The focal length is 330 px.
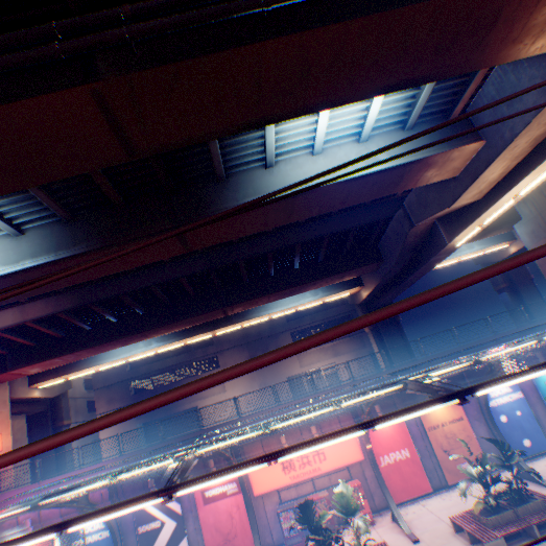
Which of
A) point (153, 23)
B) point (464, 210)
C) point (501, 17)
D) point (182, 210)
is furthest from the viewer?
point (464, 210)

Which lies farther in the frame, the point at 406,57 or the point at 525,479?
the point at 525,479

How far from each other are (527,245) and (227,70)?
25.6 m

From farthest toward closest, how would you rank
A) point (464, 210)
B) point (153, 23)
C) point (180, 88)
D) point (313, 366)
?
1. point (313, 366)
2. point (464, 210)
3. point (180, 88)
4. point (153, 23)

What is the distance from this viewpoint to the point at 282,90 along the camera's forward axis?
299 inches

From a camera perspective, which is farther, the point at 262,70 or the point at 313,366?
the point at 313,366

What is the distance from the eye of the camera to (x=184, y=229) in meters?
2.36

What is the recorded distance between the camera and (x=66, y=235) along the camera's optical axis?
11095 mm

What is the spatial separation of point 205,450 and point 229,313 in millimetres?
13674

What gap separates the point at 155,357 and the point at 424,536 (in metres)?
35.5

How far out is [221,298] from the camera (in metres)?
21.9

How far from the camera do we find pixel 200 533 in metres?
17.9

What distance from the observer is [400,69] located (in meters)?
8.13

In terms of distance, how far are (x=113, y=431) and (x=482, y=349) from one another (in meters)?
39.9

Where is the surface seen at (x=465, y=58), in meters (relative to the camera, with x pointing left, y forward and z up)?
(-4.66, 8.49, 5.18)

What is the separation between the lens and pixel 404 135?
12.5 m

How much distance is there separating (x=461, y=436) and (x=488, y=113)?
17416mm

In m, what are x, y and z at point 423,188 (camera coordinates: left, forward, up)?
(-7.25, 16.53, 4.05)

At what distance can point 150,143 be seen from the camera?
25.5 feet

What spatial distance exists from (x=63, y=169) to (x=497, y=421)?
2464cm

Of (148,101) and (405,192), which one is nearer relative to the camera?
(148,101)

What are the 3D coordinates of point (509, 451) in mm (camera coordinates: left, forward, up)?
(-9862, 13850, -7469)

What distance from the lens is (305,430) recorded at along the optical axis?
19759mm
